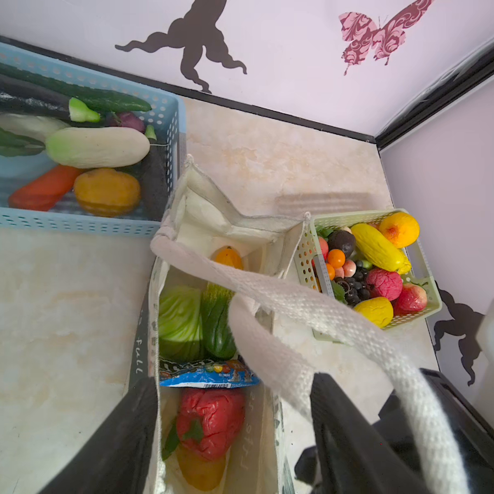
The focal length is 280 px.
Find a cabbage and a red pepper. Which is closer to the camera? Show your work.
Cabbage: at (180, 301), depth ≈ 35.2 cm
Red pepper: at (210, 420), depth ≈ 29.1 cm
Compare the depths: 29.1 < 35.2
Answer: red pepper
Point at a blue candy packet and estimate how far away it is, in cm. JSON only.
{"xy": [207, 373], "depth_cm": 30.5}
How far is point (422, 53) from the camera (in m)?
0.607
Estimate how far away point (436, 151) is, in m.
0.707
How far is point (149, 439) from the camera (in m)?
0.087
